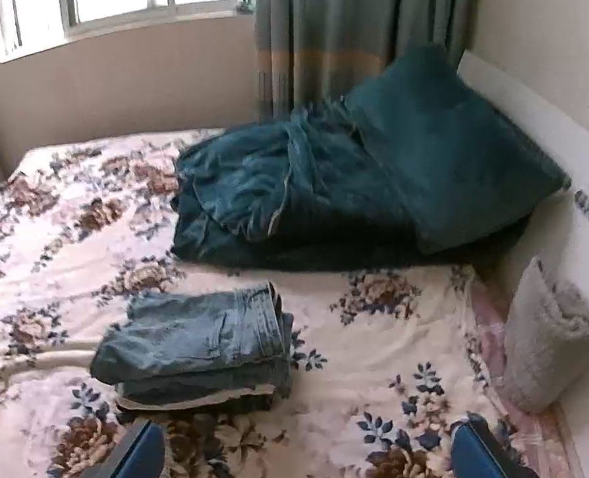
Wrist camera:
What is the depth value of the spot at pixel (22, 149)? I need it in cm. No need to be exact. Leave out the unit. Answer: 215
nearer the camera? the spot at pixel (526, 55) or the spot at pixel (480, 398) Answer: spot at pixel (480, 398)
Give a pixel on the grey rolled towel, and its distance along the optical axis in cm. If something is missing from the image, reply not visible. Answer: (541, 341), 76 centimeters
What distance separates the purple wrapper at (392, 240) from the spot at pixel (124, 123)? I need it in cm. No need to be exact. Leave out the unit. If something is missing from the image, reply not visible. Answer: not visible
